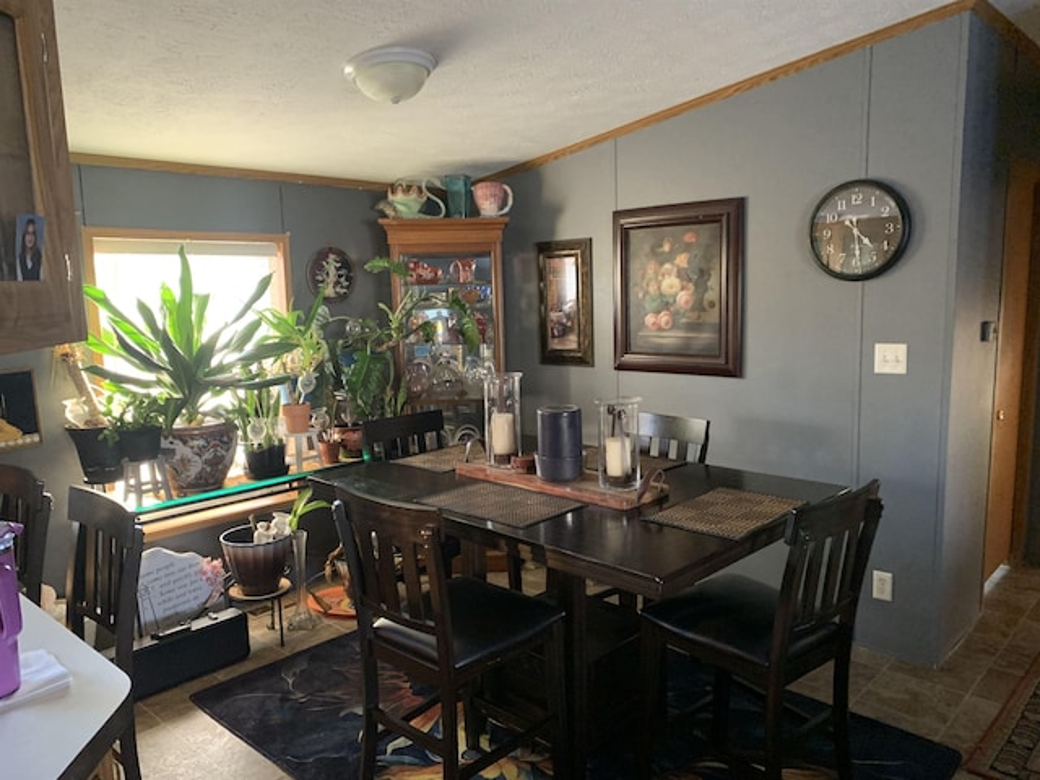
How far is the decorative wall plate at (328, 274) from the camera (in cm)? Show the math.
Edges: (331, 246), (331, 301)
Actual size ≈ 30.3 cm
Size in the image = 301 - 246 = 55 px
Focal length ≈ 730 px
Distance = focal length × actual size / size in the image = 730 × 30.3 / 55 = 402.2 cm
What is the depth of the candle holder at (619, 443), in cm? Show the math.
Edges: (617, 399), (619, 488)
Actual size ≈ 27.4 cm
Size in the image = √((619 - 617)² + (488 - 399)²) = 89 px
Distance = focal length × actual size / size in the image = 730 × 27.4 / 89 = 224.7 cm
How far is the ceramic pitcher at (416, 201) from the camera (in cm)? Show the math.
Edges: (386, 202), (444, 203)
Actual size ≈ 31.4 cm
Size in the image = √((444 - 386)² + (203 - 202)²) = 58 px
Distance = focal length × actual size / size in the image = 730 × 31.4 / 58 = 395.2 cm
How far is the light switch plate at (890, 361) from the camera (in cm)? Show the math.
Edges: (873, 358), (907, 358)
Actual size ≈ 13.3 cm
Size in the image = 907 - 873 = 34 px
Distance = focal length × actual size / size in the image = 730 × 13.3 / 34 = 285.6 cm
